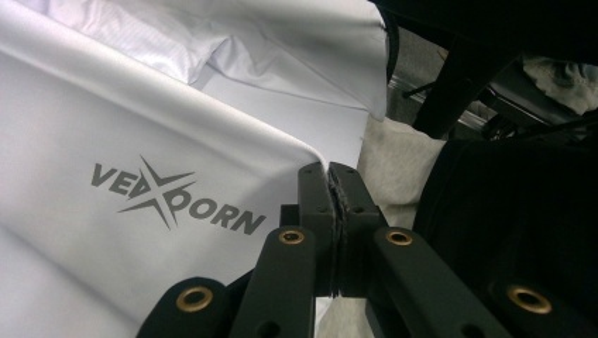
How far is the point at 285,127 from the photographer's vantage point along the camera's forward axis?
0.214m

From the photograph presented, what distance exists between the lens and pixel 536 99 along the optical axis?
2.729 ft

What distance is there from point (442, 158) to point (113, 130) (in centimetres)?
29.7

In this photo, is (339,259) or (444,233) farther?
(444,233)

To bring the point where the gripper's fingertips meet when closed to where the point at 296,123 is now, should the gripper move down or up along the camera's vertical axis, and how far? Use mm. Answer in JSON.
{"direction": "up", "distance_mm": 40}

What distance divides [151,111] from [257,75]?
96mm

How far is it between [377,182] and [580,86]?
2.910ft

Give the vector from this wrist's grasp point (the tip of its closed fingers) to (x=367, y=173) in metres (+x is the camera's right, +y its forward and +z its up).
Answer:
(0.062, 0.210, 0.002)

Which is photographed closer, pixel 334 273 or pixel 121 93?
pixel 334 273

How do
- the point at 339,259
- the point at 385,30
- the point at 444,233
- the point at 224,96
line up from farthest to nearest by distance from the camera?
the point at 385,30 → the point at 444,233 → the point at 224,96 → the point at 339,259

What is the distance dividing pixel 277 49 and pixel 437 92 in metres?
0.371

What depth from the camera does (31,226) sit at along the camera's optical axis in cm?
12.6

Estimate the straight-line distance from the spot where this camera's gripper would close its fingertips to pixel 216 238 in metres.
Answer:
0.067

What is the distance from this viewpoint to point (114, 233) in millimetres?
138

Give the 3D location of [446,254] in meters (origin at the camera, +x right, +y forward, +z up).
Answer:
(0.127, 0.262, -0.073)

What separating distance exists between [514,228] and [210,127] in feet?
0.796

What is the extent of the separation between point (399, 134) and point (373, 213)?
286 millimetres

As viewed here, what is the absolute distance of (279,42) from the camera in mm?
254

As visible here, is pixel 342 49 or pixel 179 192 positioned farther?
pixel 342 49

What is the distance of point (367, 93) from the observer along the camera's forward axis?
255 mm

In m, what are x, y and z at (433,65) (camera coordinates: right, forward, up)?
(0.690, 1.564, 0.534)

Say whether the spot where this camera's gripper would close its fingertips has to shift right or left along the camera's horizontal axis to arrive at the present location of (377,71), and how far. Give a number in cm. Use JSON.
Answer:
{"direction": "right", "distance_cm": 6.0}

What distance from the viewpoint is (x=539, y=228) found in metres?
0.233

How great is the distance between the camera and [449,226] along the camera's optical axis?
0.897 ft

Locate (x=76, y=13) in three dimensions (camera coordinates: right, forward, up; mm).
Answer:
(-133, 182, 94)

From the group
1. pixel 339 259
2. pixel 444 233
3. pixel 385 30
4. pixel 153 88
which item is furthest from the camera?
pixel 385 30

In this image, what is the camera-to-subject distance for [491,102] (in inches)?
32.20
